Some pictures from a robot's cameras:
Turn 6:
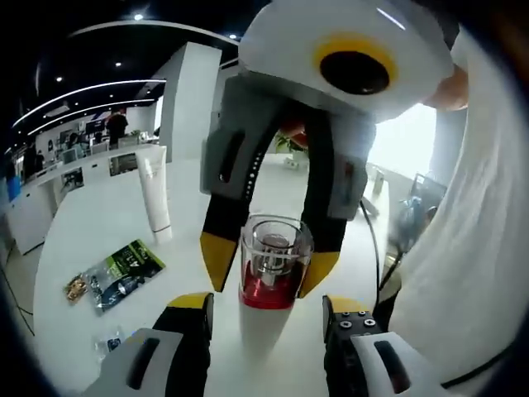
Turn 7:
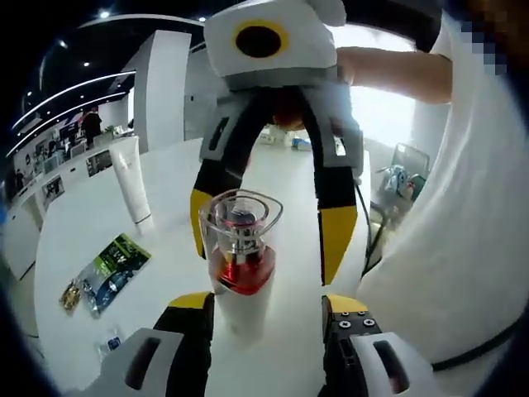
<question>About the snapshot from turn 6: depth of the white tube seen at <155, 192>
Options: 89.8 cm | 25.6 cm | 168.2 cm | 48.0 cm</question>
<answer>25.6 cm</answer>
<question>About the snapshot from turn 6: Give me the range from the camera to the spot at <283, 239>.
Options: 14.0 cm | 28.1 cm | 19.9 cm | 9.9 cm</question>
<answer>9.9 cm</answer>
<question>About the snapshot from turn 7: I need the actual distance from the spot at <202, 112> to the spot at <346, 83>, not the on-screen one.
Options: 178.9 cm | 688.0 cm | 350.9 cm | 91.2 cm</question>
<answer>350.9 cm</answer>
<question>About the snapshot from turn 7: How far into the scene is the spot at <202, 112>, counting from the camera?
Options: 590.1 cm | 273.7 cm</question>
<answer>273.7 cm</answer>
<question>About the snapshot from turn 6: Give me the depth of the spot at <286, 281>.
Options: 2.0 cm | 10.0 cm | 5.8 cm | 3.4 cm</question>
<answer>10.0 cm</answer>
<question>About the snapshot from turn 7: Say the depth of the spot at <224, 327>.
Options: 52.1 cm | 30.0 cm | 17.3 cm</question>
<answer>17.3 cm</answer>
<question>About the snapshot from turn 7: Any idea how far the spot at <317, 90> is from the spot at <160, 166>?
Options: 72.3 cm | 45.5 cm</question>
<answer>72.3 cm</answer>
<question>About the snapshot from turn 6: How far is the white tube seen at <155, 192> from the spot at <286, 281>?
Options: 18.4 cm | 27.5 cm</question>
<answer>27.5 cm</answer>
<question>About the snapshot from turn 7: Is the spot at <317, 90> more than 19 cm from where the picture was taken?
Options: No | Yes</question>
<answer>No</answer>
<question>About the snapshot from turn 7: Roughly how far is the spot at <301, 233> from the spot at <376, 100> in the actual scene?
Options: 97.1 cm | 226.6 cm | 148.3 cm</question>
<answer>226.6 cm</answer>
